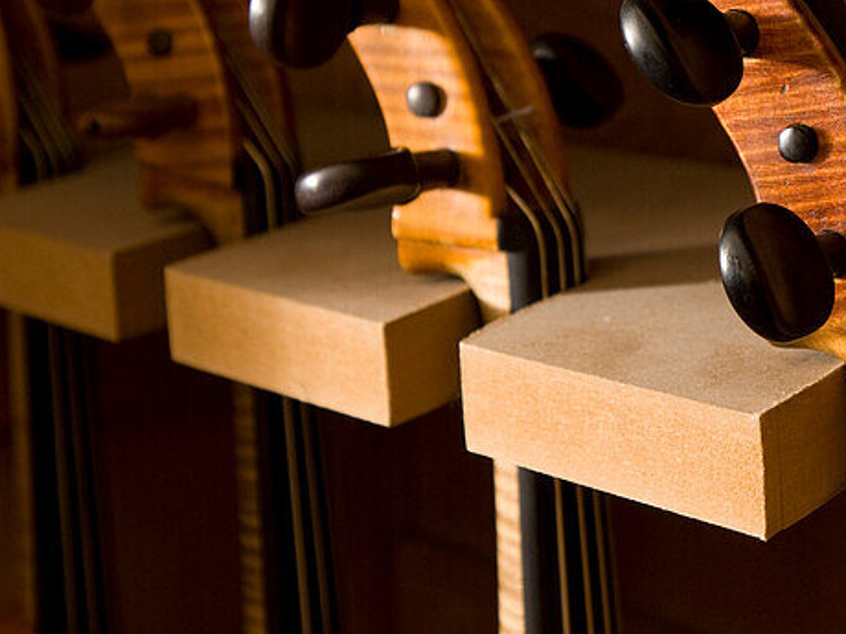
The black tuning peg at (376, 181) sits 43.0 cm from the camera.
